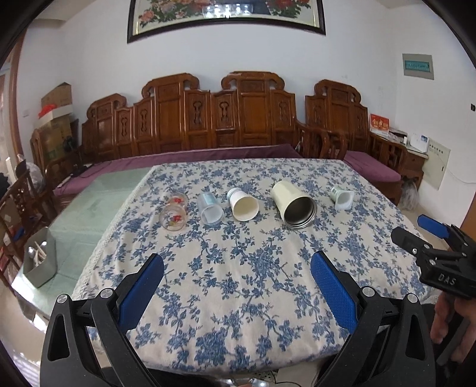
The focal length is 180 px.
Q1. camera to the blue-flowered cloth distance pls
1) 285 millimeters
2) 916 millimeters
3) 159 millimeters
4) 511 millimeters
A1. 1

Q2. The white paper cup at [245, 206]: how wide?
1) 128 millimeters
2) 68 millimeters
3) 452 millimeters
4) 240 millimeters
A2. 2

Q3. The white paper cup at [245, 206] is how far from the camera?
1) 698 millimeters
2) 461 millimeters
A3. 2

